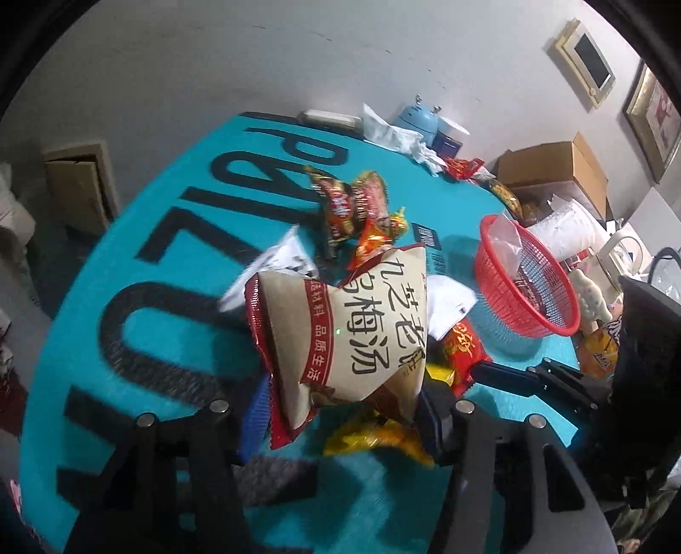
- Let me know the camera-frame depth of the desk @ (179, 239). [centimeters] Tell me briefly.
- Roughly 19.6 cm.
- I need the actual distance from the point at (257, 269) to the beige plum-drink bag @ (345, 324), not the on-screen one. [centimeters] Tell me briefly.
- Roughly 9.3 cm.
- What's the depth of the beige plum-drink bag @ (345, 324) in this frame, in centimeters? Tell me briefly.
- About 8.6 cm.
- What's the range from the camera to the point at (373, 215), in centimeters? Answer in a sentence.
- Its depth is about 22.7 cm.
